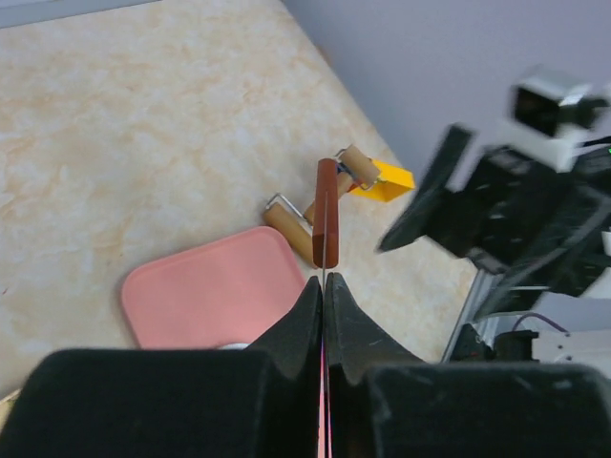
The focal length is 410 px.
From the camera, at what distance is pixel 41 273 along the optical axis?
1.280 feet

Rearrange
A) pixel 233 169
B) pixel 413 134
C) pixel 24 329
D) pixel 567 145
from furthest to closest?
pixel 413 134, pixel 233 169, pixel 24 329, pixel 567 145

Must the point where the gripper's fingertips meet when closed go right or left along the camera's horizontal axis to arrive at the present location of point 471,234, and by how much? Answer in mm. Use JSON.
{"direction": "right", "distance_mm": 125}

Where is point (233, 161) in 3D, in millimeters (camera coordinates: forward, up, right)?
(571, 92, -98)

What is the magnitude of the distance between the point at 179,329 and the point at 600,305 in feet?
2.72

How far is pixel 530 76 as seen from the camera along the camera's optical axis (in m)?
0.29

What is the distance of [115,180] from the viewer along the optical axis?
464 mm

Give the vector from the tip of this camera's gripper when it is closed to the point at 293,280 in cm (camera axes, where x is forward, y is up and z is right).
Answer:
(40.5, -4.9, -2.3)

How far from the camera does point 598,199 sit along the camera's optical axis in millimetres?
266

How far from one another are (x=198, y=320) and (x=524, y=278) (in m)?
0.33

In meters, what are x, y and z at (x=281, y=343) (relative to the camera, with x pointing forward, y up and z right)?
(0.085, -0.024, -0.005)

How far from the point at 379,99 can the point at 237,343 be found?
0.59 metres

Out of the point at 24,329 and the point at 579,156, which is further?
the point at 24,329

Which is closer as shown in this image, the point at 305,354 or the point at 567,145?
the point at 305,354

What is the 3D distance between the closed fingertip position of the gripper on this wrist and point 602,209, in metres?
0.23

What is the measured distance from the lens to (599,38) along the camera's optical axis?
59.7 cm

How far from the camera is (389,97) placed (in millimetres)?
827

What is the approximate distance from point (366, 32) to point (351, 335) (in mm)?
808

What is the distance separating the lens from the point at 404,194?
0.79m

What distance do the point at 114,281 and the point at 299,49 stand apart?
0.54 metres

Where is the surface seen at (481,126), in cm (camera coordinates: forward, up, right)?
(76.0, 19.4, 33.3)

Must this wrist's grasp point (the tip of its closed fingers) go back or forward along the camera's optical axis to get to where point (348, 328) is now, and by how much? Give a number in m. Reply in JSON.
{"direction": "back", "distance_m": 0.057}

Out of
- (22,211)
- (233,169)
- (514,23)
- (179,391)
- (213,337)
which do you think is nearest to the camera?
(179,391)

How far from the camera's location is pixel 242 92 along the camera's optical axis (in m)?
0.63

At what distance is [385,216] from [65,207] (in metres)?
0.49

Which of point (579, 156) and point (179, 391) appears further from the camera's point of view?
point (579, 156)

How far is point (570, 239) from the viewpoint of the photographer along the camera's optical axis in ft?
0.90
